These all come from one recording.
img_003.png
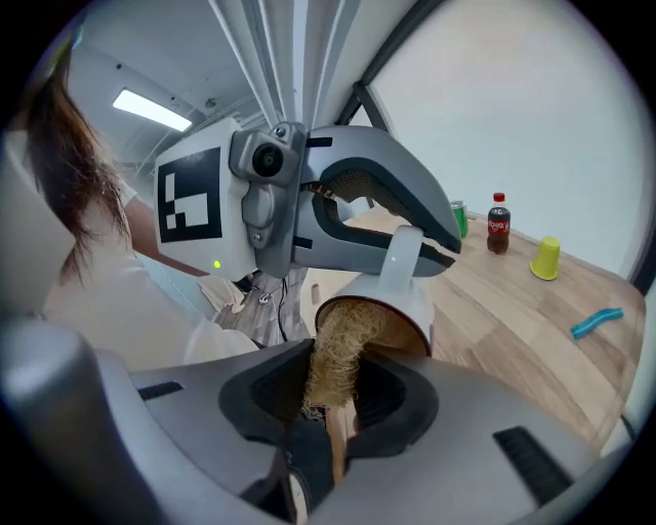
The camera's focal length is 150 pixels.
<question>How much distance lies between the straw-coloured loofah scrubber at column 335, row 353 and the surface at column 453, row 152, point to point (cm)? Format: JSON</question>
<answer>{"value_cm": 117.2}</answer>
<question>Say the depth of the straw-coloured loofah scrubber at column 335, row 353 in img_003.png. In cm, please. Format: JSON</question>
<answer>{"value_cm": 7.3}</answer>
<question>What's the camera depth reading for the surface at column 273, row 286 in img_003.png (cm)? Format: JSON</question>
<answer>{"value_cm": 261.0}</answer>
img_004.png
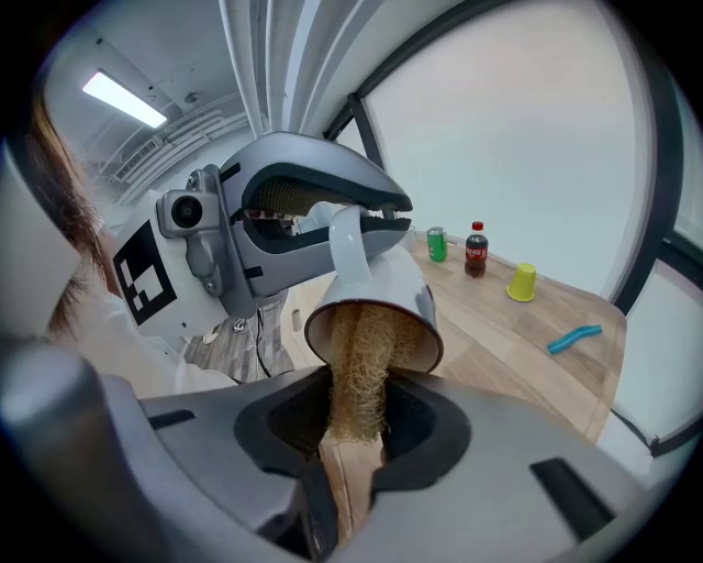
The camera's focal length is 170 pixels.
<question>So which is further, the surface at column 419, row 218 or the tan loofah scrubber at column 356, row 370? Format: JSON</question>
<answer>{"value": "surface at column 419, row 218"}</answer>
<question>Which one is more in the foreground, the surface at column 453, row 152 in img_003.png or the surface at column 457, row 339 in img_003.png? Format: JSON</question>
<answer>{"value": "surface at column 457, row 339 in img_003.png"}</answer>
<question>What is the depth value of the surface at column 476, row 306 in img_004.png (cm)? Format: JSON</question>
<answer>{"value_cm": 35.4}</answer>
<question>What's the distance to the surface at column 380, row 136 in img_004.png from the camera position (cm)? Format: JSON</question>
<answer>{"value_cm": 106.0}</answer>
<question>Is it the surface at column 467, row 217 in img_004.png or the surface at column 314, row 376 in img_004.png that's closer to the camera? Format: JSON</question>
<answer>{"value": "surface at column 314, row 376 in img_004.png"}</answer>
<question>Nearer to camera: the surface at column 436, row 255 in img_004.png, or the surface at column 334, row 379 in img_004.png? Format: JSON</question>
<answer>{"value": "surface at column 334, row 379 in img_004.png"}</answer>
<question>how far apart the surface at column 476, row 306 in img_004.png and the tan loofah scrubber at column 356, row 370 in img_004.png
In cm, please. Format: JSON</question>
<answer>{"value_cm": 41.1}</answer>
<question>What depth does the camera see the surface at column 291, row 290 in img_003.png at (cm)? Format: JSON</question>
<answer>{"value_cm": 223.8}</answer>
